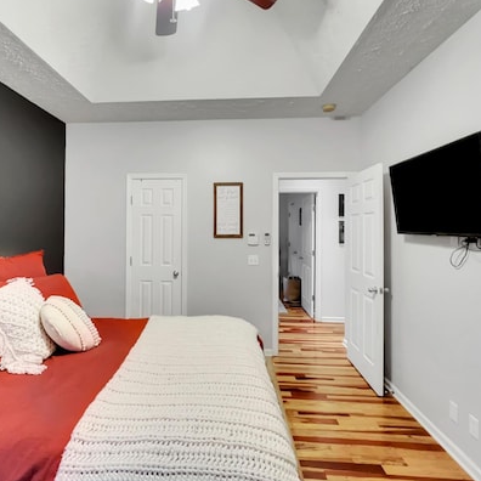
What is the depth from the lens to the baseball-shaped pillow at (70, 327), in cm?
168.4
